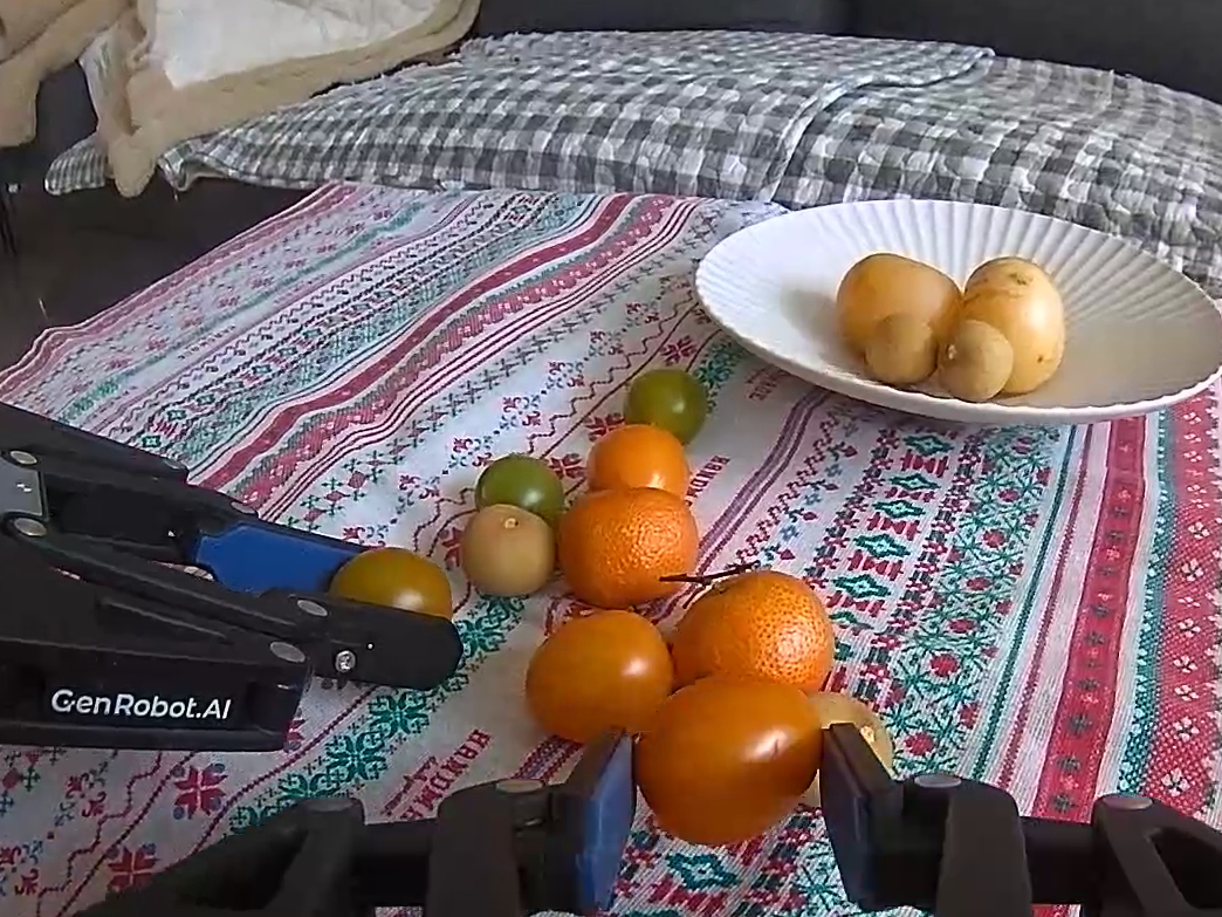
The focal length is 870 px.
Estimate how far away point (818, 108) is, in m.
0.495
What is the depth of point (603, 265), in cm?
44.3
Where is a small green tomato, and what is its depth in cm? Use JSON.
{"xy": [520, 487], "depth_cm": 25.7}
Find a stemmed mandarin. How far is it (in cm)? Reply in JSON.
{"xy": [754, 630], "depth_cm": 19.1}
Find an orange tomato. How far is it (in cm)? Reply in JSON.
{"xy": [728, 759], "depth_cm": 13.5}
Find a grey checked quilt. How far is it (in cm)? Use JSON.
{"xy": [734, 113], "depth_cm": 50.5}
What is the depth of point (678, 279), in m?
0.402
